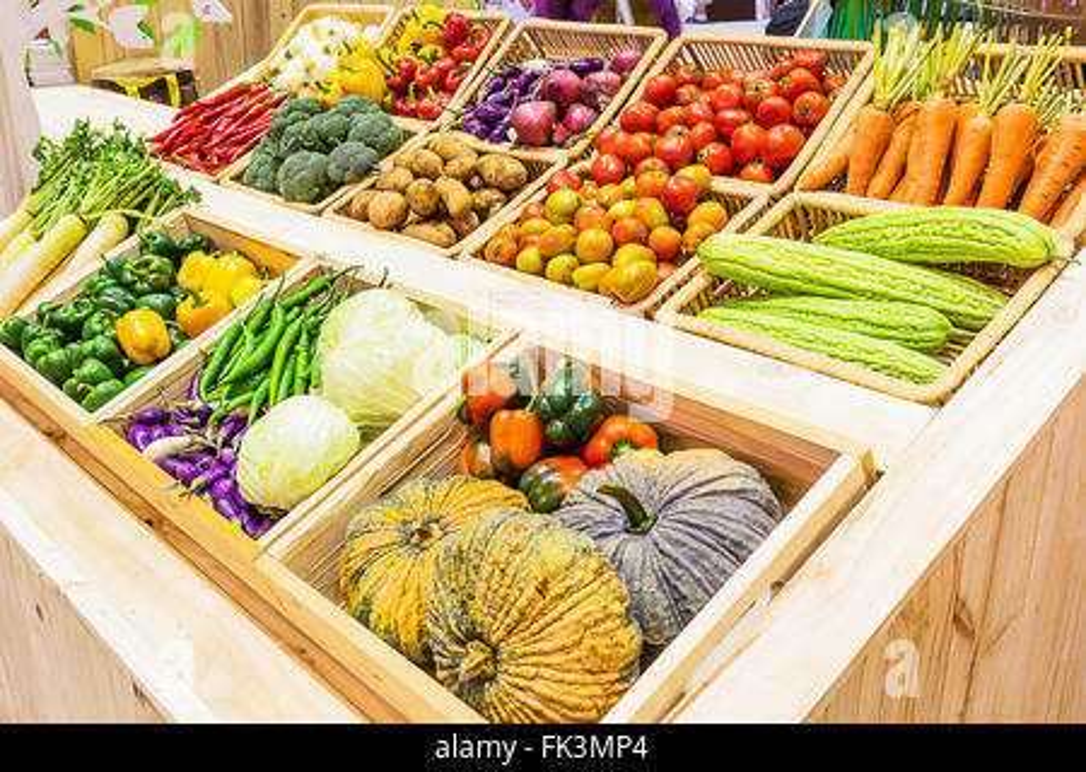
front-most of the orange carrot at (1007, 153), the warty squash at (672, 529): warty squash
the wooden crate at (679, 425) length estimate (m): 0.58
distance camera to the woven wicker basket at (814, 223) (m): 1.89
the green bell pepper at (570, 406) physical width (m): 0.08
